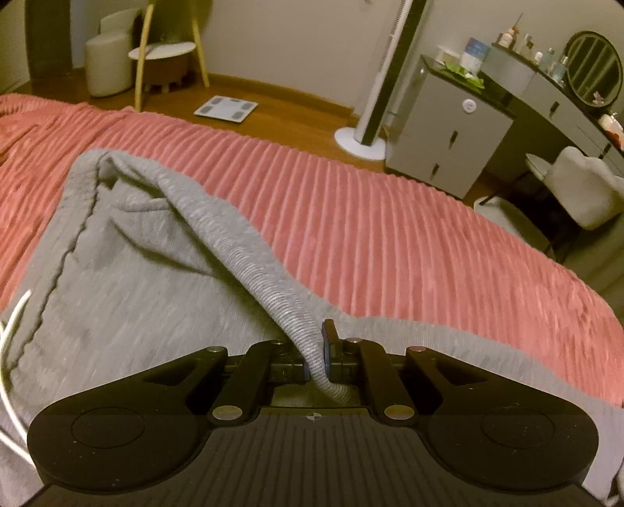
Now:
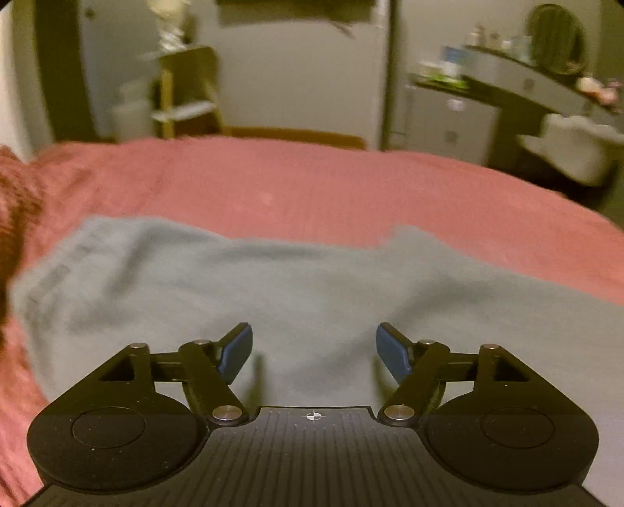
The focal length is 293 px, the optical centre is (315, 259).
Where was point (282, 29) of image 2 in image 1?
out of view
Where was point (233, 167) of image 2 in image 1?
[182, 174]
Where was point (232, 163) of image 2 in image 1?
[182, 165]
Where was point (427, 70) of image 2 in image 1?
[443, 57]
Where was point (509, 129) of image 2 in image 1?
[517, 142]
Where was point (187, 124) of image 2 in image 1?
[164, 63]
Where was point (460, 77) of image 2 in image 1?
[478, 73]
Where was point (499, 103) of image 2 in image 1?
[513, 114]
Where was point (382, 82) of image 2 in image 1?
[391, 57]
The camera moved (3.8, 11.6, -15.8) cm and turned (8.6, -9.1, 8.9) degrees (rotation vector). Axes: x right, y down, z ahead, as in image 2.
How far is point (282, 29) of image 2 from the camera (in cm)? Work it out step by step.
In image 1: out of view, so can't triangulate
Depth by eye ≈ 135.1 cm
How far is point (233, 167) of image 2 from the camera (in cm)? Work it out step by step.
In image 1: (182, 174)
Lens distortion: too large to triangulate
Depth by eye ≈ 41.3 cm
